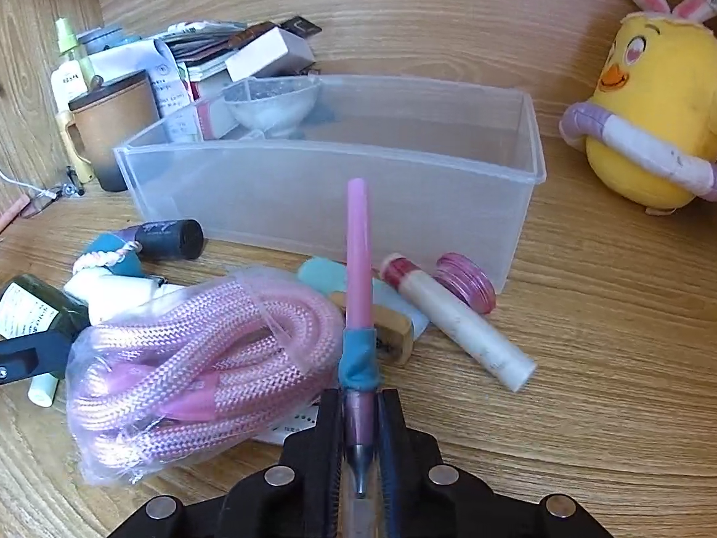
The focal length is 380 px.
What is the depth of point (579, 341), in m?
0.166
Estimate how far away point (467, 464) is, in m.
0.131
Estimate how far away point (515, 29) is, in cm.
27.9
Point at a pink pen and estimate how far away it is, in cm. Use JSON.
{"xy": [358, 257], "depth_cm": 13.7}
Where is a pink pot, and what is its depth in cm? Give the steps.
Position in the image: (466, 279)
Opposite edges: (439, 258), (496, 305)
Apparent size = √((496 − 439)² + (305 − 258)²) = 74 px
Physical size ≈ 3.5 cm
Distance from the camera = focal length × physical size ÷ apparent size = 380 × 3.5 ÷ 74 = 18.0 cm
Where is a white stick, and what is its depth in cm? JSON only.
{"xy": [466, 324], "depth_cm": 15.7}
